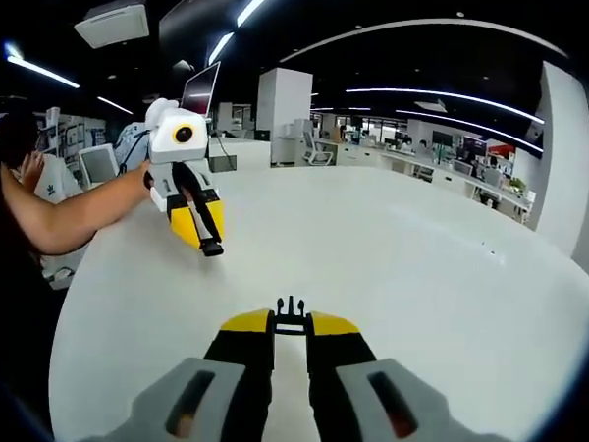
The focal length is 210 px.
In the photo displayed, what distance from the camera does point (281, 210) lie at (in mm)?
371

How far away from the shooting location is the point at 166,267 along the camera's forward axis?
19.8cm

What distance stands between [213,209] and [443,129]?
5458 millimetres

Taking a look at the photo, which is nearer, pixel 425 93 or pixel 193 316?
pixel 193 316

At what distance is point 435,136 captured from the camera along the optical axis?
11.780ft

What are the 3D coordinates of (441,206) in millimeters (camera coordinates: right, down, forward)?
(419, -42, 487)

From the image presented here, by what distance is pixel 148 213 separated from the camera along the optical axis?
0.325 m

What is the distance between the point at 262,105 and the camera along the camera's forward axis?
4.686 meters

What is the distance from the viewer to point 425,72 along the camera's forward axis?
248.3 centimetres

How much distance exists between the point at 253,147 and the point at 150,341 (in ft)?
7.037

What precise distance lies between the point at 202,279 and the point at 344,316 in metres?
0.141

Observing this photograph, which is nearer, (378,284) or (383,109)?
(378,284)

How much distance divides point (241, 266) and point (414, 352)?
18.9cm

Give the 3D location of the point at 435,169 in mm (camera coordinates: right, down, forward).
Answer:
(1472, -543, 1769)

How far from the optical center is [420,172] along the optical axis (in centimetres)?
275.2

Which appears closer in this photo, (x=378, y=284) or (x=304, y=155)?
(x=378, y=284)

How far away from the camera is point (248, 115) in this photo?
529.8 cm

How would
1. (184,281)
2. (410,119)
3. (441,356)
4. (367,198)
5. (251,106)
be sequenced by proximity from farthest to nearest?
(251,106) → (410,119) → (367,198) → (184,281) → (441,356)

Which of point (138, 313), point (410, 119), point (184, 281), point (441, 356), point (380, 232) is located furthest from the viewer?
point (410, 119)

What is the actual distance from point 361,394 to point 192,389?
0.051 m

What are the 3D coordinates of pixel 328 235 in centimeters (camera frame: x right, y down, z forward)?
(4.9, 2.0, 29.6)

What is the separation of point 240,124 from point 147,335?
614.4 centimetres

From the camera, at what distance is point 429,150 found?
376.2cm
